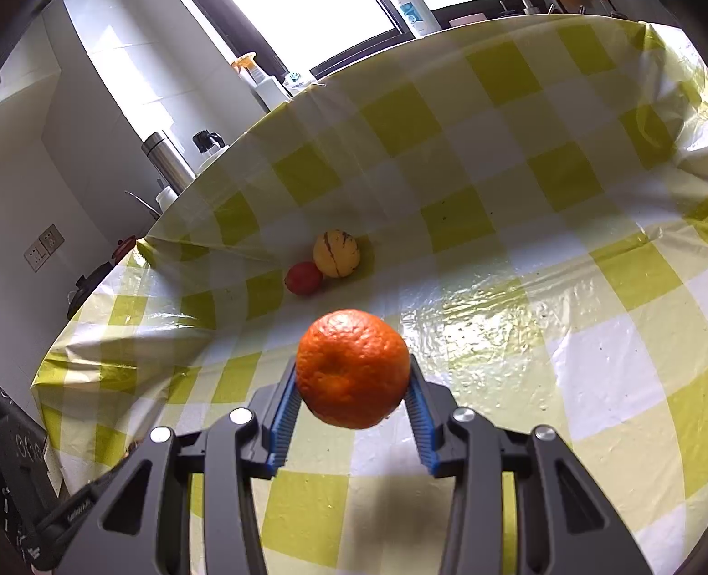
Question: How much distance separates the camera from pixel x=188, y=171?
Answer: ~49.6 centimetres

Question: Looking at this photo, what's the depth of pixel x=475, y=274?
Answer: ~18.5 centimetres

Question: Pixel x=315, y=378 and pixel x=504, y=384: which of them is farther from the lens?
Answer: pixel x=504, y=384

Question: Estimate the distance from the camera to pixel x=545, y=354.
Answer: ~11.8 centimetres

Question: Can you tell how far pixel x=584, y=287 is from the camera?
Answer: ~12.7 centimetres

Question: What is the depth value of pixel x=527, y=449?
Answer: ~5.9 centimetres

Question: Now find how far pixel x=475, y=274 is from pixel x=527, y=449.
Answer: ~14.3 centimetres

